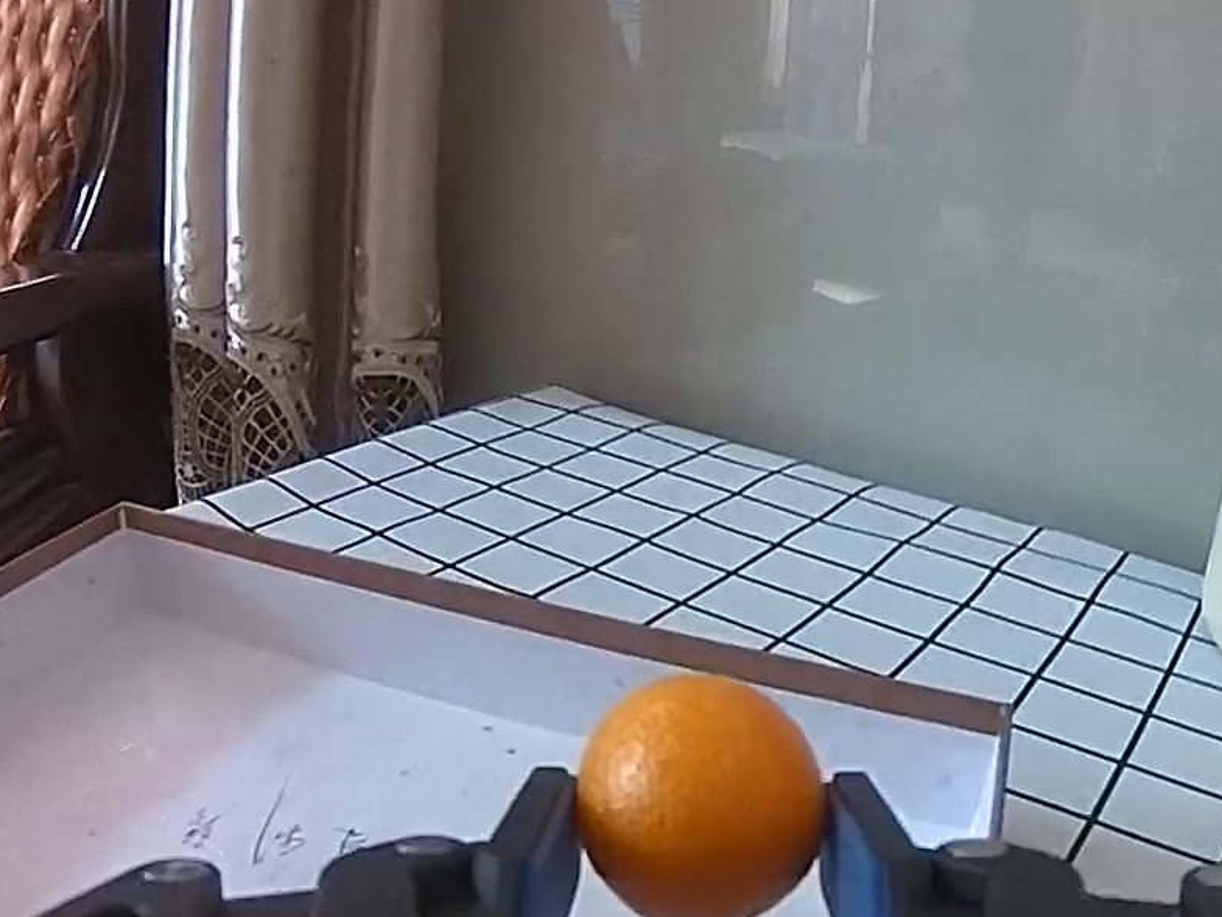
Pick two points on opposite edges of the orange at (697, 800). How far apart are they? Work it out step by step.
Real size ~ 2.8 cm
Edge pixels: (604, 878), (792, 722)
Size in pixels = sqrt((792 - 604)**2 + (878 - 722)**2) = 244 px
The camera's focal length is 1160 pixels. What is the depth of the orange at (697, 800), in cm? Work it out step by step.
Depth = focal length * real size / size in pixels = 1160 * 2.8 / 244 = 13.3 cm
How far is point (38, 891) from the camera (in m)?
0.276
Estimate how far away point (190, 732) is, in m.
0.356
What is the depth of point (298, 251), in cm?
70.2
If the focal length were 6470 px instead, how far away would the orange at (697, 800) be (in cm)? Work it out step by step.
Depth = focal length * real size / size in pixels = 6470 * 2.8 / 244 = 74.2 cm
